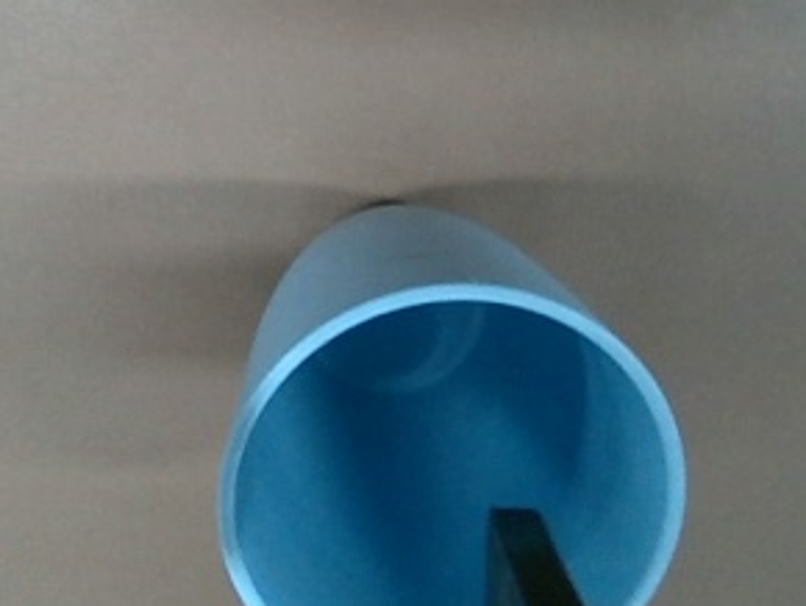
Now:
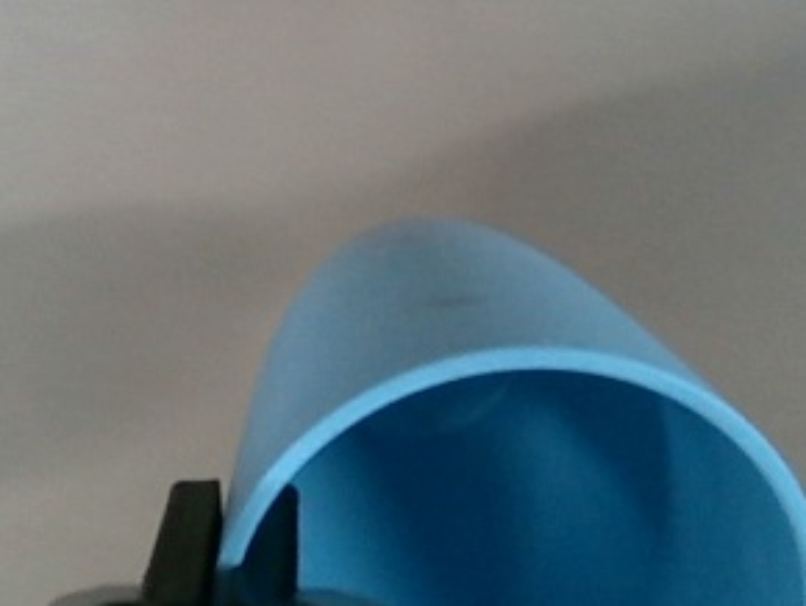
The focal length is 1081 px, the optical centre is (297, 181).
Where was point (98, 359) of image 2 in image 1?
hidden
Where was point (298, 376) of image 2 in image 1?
moved
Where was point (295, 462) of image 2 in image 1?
moved
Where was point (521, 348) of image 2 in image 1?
moved
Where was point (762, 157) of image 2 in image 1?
out of view
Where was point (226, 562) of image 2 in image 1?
on the gripper
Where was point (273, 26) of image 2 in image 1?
out of view
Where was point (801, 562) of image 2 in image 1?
moved
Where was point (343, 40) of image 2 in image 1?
out of view
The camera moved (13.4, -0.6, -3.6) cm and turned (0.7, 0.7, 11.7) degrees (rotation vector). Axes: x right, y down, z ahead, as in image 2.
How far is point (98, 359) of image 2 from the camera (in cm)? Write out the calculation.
In image 1: hidden, so can't triangulate
Depth ≈ 31.9 cm
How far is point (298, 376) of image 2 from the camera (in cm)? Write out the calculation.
In image 1: it moved, so can't triangulate
Depth ≈ 15.6 cm
